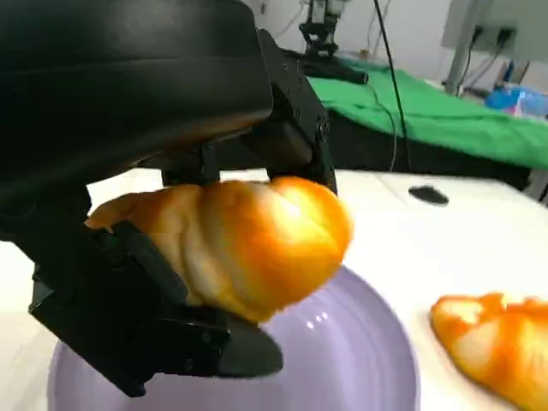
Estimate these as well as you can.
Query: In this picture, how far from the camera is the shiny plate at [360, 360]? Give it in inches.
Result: Approx. 8 in
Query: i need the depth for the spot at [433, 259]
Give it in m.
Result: Approx. 0.34 m
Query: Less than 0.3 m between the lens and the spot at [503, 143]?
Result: No
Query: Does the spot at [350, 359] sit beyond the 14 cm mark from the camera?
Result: Yes
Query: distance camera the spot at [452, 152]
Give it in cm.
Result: Approx. 55 cm
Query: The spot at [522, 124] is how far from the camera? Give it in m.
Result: Approx. 0.56 m
